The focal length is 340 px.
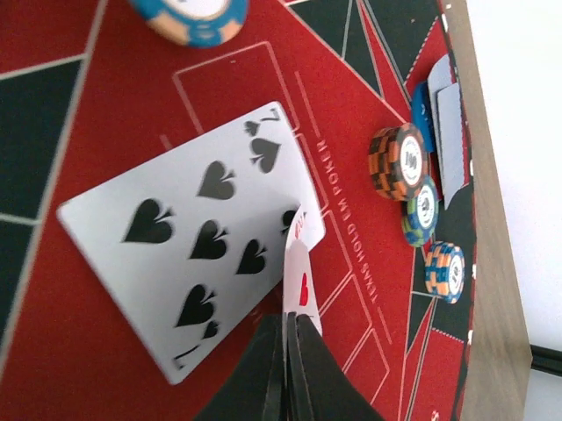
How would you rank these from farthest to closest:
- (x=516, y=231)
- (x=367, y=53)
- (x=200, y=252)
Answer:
(x=516, y=231) > (x=367, y=53) > (x=200, y=252)

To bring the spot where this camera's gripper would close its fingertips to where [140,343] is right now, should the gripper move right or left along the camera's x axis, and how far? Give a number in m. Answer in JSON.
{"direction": "left", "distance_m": 0.040}

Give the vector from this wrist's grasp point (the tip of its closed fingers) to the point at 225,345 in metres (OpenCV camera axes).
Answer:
(-0.020, 0.010, 0.019)

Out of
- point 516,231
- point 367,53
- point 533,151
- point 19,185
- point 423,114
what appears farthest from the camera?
point 516,231

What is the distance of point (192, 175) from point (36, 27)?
0.05 metres

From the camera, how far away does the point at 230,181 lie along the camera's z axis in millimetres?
114

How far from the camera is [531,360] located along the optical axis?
53.8 centimetres

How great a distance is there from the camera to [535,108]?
353 mm

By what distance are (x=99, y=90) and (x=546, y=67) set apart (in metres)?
0.40

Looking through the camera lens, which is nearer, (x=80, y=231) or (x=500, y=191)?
(x=80, y=231)

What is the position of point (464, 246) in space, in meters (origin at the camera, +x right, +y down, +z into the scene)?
(0.162, 0.032, 0.296)

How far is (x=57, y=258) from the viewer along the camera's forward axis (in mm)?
80

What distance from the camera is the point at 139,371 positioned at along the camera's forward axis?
94 millimetres

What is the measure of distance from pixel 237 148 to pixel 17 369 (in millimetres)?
83

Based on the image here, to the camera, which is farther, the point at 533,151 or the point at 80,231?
the point at 533,151

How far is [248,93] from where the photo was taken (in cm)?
12.2

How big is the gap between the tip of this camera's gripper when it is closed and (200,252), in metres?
0.04

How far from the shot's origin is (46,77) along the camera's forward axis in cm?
7.8

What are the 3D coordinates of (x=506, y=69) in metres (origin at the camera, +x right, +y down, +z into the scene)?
(0.232, -0.144, 0.347)

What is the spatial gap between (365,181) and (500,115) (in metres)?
0.30

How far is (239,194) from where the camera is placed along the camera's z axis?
0.12 m

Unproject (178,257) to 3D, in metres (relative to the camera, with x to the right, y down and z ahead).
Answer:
(-0.030, 0.014, 0.101)

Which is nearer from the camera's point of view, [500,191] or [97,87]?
[97,87]

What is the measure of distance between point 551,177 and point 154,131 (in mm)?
450

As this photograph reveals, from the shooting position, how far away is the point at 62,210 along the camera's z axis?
0.08 m

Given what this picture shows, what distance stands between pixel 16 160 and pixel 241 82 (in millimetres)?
71

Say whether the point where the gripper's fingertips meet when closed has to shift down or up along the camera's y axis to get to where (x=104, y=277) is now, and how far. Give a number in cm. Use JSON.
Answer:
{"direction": "up", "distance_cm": 1.7}
